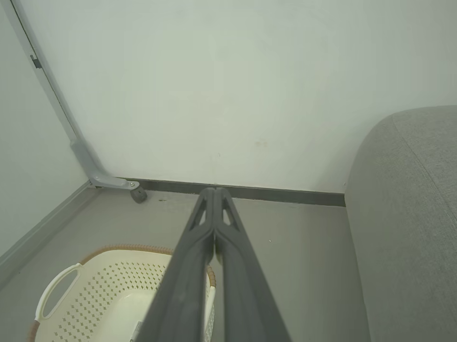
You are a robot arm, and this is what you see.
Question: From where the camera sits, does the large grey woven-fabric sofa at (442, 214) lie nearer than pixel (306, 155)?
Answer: yep

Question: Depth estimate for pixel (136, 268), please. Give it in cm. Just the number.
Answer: 50.1

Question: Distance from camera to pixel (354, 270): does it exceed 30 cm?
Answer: yep

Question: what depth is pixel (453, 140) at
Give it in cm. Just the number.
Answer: 32.0

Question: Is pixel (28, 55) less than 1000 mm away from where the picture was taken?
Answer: yep

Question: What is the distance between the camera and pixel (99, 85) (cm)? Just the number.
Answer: 69.2

